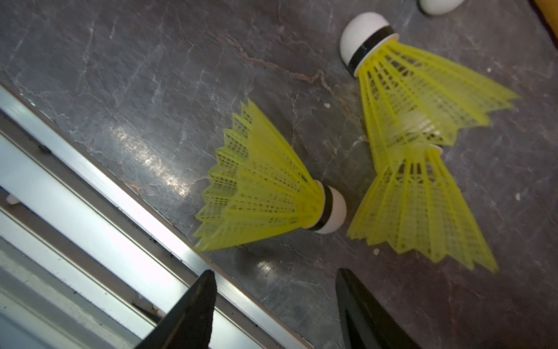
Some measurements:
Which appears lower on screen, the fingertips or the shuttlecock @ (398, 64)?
The fingertips.
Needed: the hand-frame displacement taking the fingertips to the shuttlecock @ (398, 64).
6.2 cm to the right, 8.8 cm up and 5.1 cm forward.
